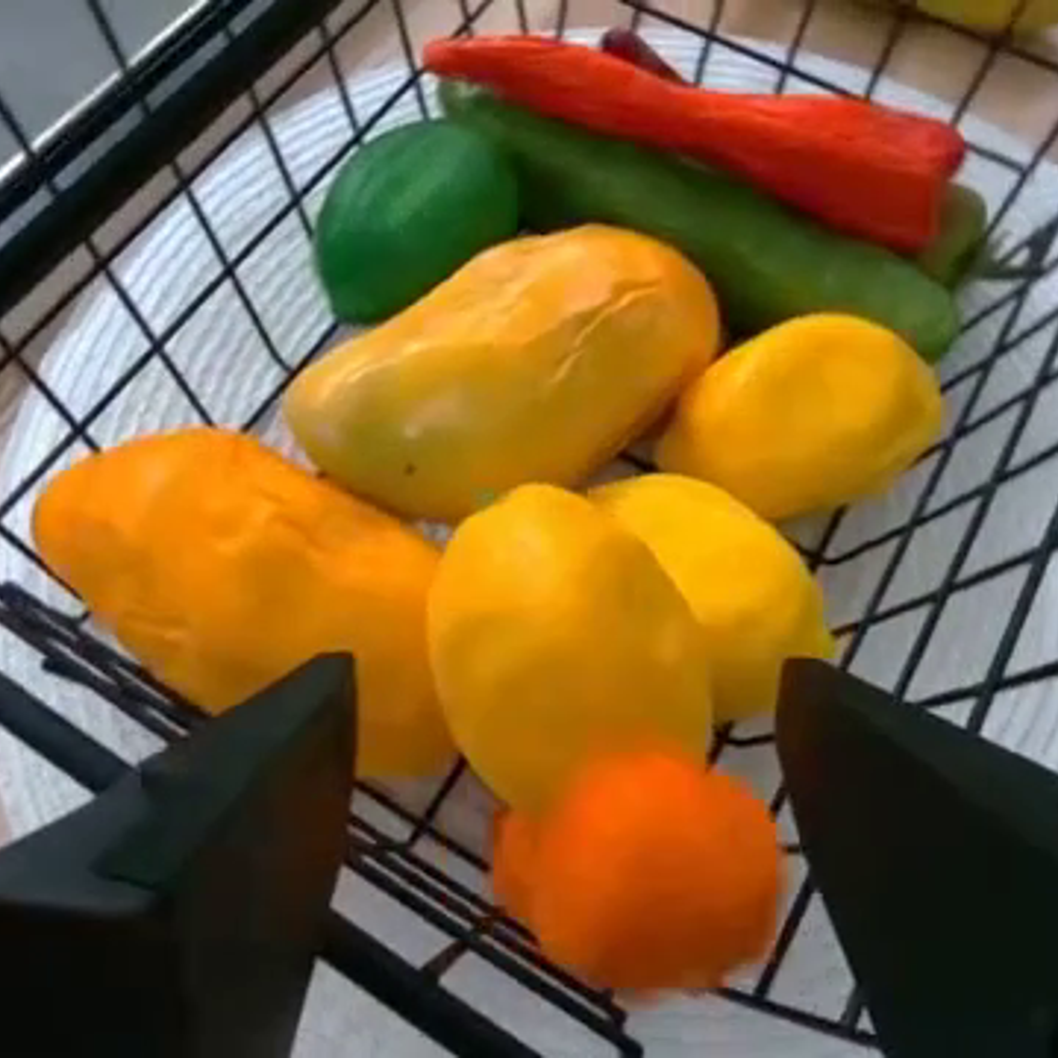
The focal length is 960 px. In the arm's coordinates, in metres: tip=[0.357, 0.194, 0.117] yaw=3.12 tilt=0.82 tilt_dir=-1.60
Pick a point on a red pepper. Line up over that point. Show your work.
Red pepper: pixel (856, 160)
Going straight down, the gripper lands at: (544, 862)
Error right in the picture ~ 0.080 m
Error up in the picture ~ 0.160 m
Picture right, in the arm's axes = (cos(yaw), sin(yaw)) = (cos(3.12), sin(3.12)) = (-1.000, 0.022)
Picture up, in the arm's axes = (-sin(yaw), cos(yaw)) = (-0.022, -1.000)
Move = error right * picture right + error up * picture up = 0.080 * (-1.000, 0.022) + 0.160 * (-0.022, -1.000) = (-0.084, -0.158) m
Target = tip + move = (0.357, 0.194) + (-0.084, -0.158) = (0.273, 0.036) m
Length of the move = sqrt((-0.084)**2 + (-0.158)**2) = 0.179 m
Lined up before moving (within 0.02 m)? 0.179 >= 0.02, so no
